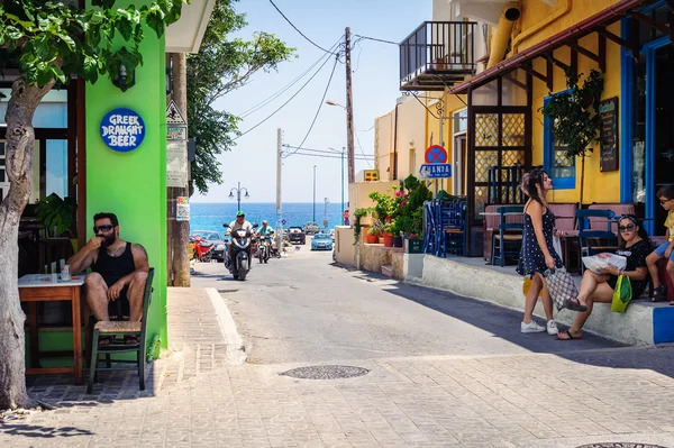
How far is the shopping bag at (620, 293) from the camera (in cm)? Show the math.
Edges: (626, 275), (618, 313)
Actual size ≈ 40.0 cm
Apparent size = √((626 − 618)² + (313 − 275)²) = 39 px
Focal length ≈ 920 px
Distance from the camera = focal length × actual size ÷ apparent size = 920 × 40.0 ÷ 39 = 943.6 cm
